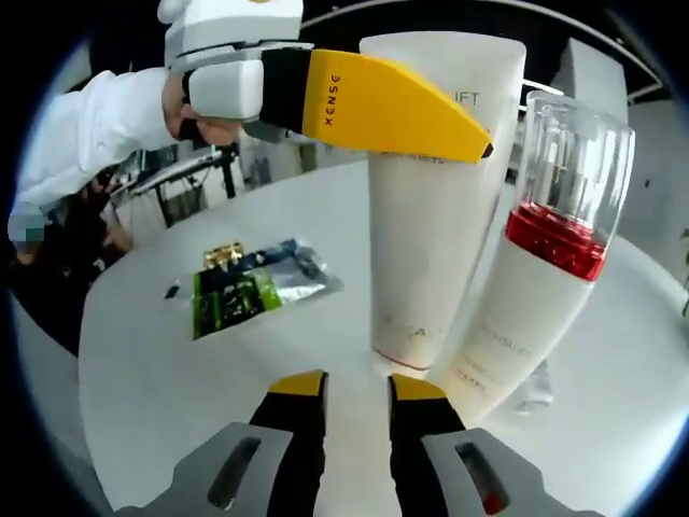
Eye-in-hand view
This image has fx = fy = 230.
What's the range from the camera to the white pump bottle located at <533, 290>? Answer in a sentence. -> It's about 5.5cm away.
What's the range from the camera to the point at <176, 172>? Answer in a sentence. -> It's about 40.5cm away.
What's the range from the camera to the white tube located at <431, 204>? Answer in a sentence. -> It's about 7.1cm away.
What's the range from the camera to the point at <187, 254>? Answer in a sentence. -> It's about 29.1cm away.
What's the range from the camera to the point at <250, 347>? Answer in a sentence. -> It's about 16.2cm away.
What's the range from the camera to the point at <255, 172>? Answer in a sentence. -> It's about 334.2cm away.
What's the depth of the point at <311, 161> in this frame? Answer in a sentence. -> I'd say 300.8cm.
